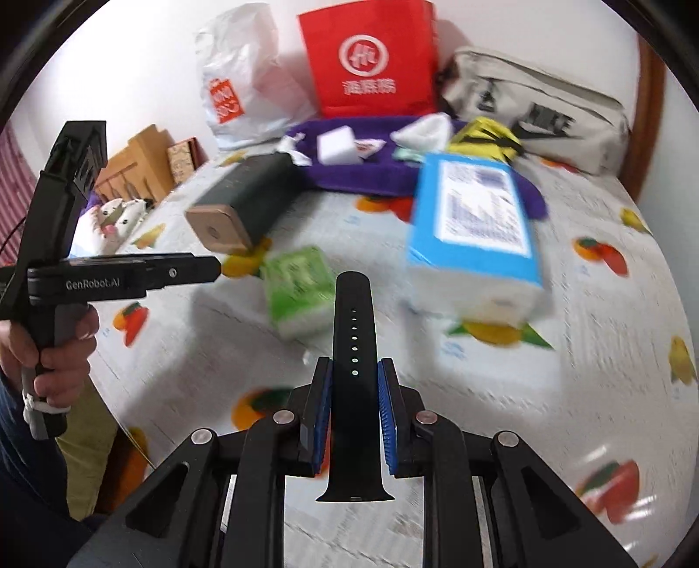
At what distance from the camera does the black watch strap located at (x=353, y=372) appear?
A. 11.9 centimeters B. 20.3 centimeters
A.
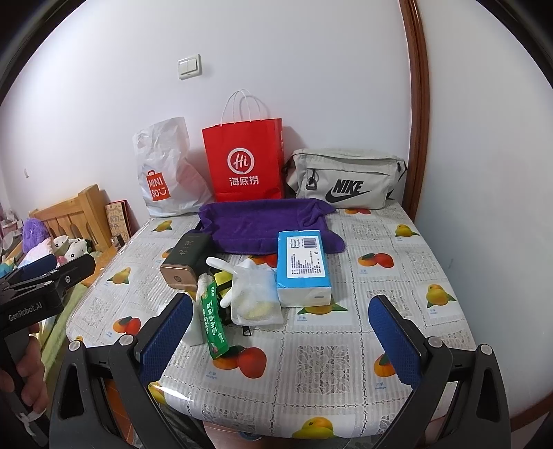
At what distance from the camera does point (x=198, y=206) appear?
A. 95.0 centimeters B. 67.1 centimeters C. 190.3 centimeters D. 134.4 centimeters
B.
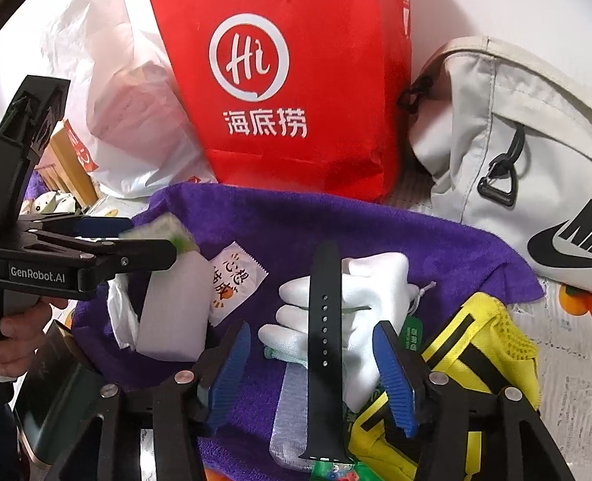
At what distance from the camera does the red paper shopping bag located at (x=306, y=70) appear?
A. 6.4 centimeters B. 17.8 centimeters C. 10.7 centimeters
B.
